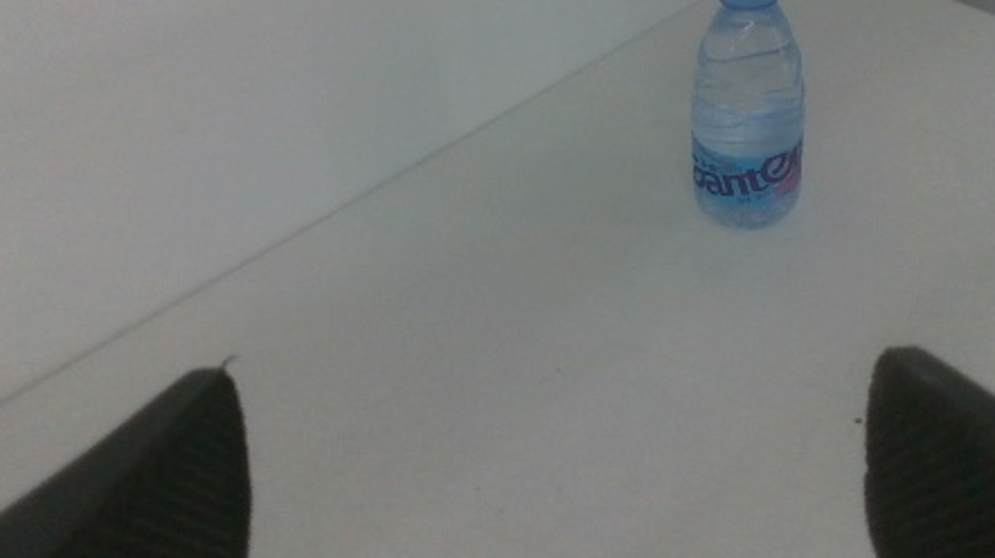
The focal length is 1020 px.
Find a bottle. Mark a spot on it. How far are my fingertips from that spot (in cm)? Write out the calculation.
Where the fingertips would meet: pixel (567, 420), depth ≈ 11.9 cm
Bottle: pixel (746, 106), depth ≈ 55.2 cm
Ahead = object depth − fingertip depth = 55.2 − 11.9 = 43.3 cm
Right of the fingertips ≈ 11.1 cm
Down from the fingertips ≈ -6.6 cm
Total distance = √(ahead² + right² + down²) = √(43.3² + 11.1² + (-6.6)²) = 45.2 cm
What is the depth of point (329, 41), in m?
0.620
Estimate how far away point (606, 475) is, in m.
0.503
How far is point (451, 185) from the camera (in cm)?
69.5
